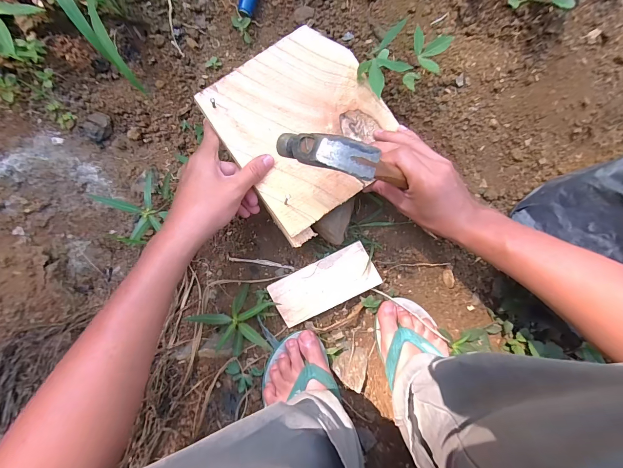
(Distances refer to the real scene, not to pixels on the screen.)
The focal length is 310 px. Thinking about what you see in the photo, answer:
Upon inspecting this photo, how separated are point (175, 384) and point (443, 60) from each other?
57.3 centimetres

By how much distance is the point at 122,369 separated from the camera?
0.267m

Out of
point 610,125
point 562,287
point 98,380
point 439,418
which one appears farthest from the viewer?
point 610,125

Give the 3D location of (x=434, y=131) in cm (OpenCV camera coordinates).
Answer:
(17.0, -14.0, 42.6)

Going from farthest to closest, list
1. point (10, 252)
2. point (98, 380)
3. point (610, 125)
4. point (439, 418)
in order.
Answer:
1. point (610, 125)
2. point (10, 252)
3. point (439, 418)
4. point (98, 380)

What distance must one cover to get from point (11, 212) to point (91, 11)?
0.923 feet

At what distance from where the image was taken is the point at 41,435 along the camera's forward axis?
22.8 centimetres

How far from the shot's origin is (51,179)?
1.461 feet

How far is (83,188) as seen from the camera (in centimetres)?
46.2

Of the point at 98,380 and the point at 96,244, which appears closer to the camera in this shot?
the point at 98,380

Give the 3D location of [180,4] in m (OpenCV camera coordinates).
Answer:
(-0.204, -0.358, 0.484)

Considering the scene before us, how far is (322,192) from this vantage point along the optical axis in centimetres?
37.4

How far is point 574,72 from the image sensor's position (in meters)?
0.392

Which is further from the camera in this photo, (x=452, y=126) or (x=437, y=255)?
(x=437, y=255)

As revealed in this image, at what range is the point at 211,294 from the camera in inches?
18.54

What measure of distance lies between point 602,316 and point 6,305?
642mm

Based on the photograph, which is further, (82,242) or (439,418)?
(82,242)

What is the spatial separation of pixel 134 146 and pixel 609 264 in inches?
24.08

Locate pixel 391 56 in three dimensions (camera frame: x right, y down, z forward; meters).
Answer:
(0.111, -0.246, 0.431)

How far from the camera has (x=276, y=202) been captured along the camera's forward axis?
1.197 feet

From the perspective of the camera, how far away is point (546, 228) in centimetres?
42.0

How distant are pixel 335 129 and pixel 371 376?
376mm

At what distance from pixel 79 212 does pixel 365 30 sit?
492 mm
